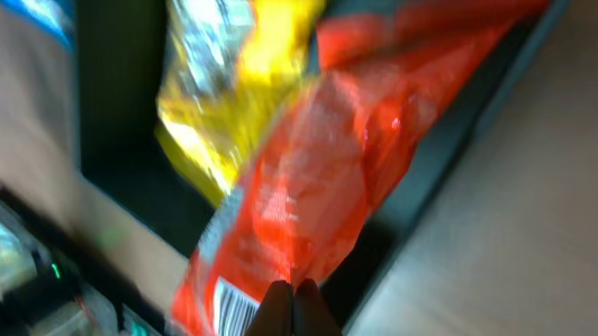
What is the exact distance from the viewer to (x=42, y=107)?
14.98 inches

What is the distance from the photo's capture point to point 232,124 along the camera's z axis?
20.4cm

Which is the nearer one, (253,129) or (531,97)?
(531,97)

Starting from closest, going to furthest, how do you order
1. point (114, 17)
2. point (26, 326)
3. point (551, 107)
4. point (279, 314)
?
point (279, 314) < point (551, 107) < point (114, 17) < point (26, 326)

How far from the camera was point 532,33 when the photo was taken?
0.152m

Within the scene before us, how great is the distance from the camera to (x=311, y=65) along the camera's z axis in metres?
0.184

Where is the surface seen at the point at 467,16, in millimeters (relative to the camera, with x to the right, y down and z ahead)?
(68, -61, 149)

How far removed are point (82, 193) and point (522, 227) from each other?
42.1 centimetres

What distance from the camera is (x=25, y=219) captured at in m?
0.486

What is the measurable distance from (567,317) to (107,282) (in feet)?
1.483

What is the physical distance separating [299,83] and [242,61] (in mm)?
33

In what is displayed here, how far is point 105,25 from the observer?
0.610ft

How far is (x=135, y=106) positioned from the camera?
22.8 cm

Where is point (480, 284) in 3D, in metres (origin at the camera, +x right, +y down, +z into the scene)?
(0.102, 0.066, 0.206)

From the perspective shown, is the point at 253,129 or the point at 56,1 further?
the point at 56,1

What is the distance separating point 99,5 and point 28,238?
43.9 cm

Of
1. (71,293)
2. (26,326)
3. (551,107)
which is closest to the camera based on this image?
(551,107)

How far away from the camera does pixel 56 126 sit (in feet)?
1.247

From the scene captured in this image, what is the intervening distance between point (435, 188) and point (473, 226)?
0.093 ft

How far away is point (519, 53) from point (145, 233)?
34.6 cm

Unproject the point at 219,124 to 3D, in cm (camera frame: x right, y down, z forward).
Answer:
(-4.5, -2.5, 20.6)

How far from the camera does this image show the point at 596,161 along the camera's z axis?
0.523 feet

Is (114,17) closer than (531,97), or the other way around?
(531,97)
